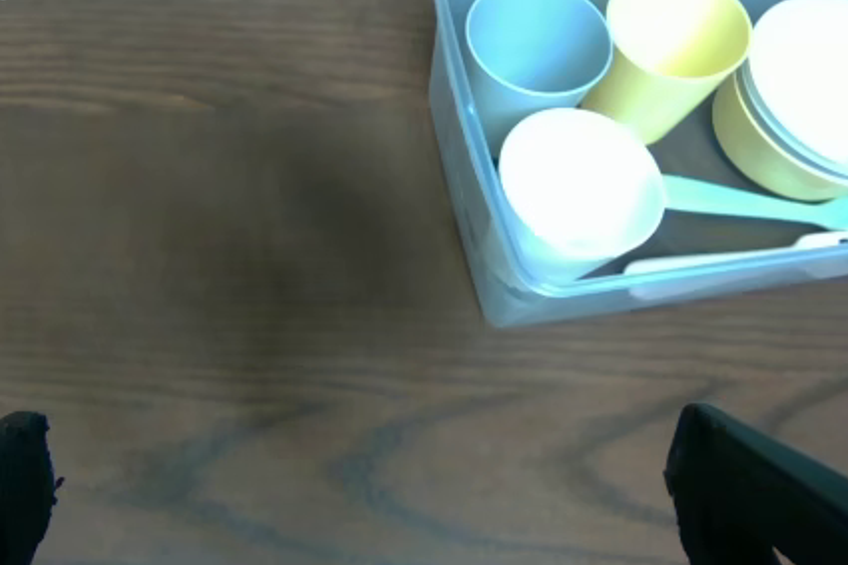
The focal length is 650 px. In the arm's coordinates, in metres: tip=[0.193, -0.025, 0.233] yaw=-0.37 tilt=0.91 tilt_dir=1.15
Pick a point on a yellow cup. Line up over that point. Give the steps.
Yellow cup: pixel (677, 18)
Going straight down, the gripper lands at: (312, 502)
Offset right in the image ≈ 0.195 m
Offset up in the image ≈ 0.247 m
Image right, in the arm's axes = (cos(yaw), sin(yaw)) = (cos(-0.37), sin(-0.37)) = (0.932, -0.362)
Image up, in the arm's axes = (-sin(yaw), cos(yaw)) = (0.362, 0.932)
Move = offset right · image right + offset up · image up = 0.195 · (0.932, -0.362) + 0.247 · (0.362, 0.932) = (0.271, 0.160) m
Target = tip + move = (0.193, -0.025) + (0.271, 0.160) = (0.464, 0.135) m
Distance to move = √(0.271² + 0.160²) = 0.315 m
Lined up to begin with (within 0.02 m)? 0.315 ≥ 0.02, so no
